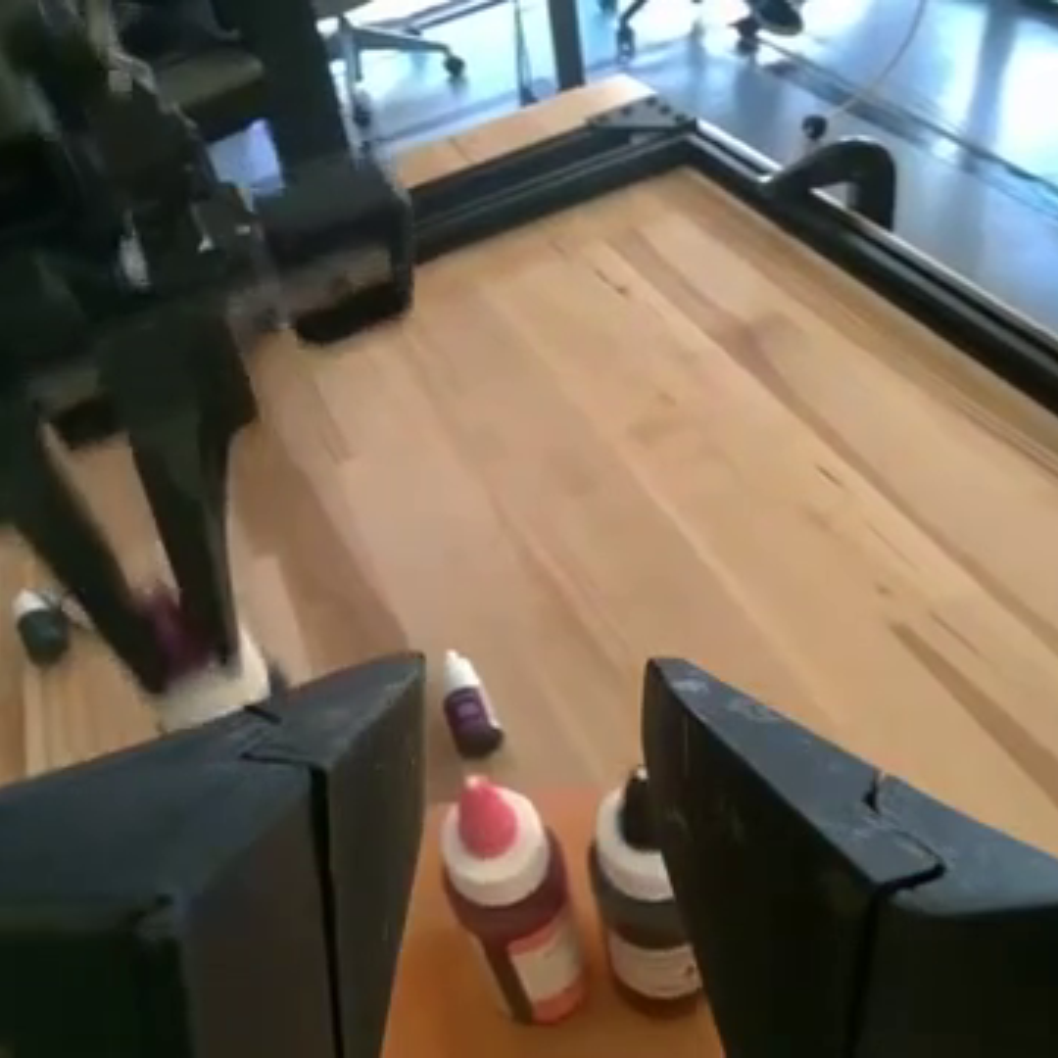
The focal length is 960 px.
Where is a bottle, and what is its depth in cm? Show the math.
Pixel: (506, 877)
Edge pixels: (455, 911), (565, 889)
Apparent span = √((565 − 455)² + (911 − 889)²) = 112 px
Actual span ≈ 2.9 cm
Depth = focal length × actual span / apparent span = 960 × 2.9 / 112 = 24.9 cm
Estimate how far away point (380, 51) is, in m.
3.38
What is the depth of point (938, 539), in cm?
40.7
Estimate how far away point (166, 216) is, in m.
0.22
